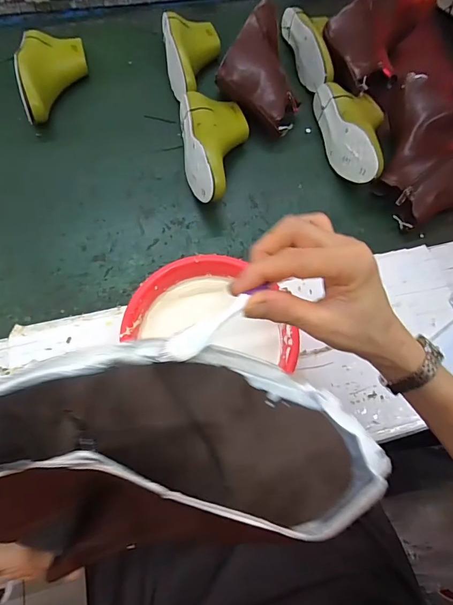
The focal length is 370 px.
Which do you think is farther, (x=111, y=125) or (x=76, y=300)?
(x=111, y=125)

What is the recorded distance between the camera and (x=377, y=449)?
220 millimetres

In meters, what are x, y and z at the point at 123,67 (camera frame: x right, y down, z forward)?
(-0.212, -0.482, 0.766)

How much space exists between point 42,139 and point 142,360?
636 millimetres

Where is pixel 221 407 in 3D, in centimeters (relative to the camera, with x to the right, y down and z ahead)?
(-0.3, 6.6, 23.4)

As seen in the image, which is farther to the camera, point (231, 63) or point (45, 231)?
point (231, 63)

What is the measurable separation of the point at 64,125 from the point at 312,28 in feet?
1.681

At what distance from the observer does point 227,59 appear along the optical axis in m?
0.646

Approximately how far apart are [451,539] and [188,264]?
625mm

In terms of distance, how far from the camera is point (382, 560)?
409 mm

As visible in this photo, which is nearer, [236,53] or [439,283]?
[439,283]

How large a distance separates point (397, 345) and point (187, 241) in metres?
0.386

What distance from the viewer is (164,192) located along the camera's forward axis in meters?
0.628

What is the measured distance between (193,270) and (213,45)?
22.33 inches

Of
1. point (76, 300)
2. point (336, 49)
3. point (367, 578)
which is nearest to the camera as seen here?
point (367, 578)

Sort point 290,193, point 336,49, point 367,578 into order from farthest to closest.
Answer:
1. point 336,49
2. point 290,193
3. point 367,578

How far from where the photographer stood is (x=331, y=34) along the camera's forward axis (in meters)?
0.726

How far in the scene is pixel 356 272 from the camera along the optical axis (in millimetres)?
251

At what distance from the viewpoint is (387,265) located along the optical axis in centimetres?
54.0

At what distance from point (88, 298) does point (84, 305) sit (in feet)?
0.042

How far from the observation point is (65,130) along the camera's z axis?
0.689 m

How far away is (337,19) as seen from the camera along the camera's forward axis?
0.713m

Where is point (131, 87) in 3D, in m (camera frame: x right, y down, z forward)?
(-0.188, -0.426, 0.740)
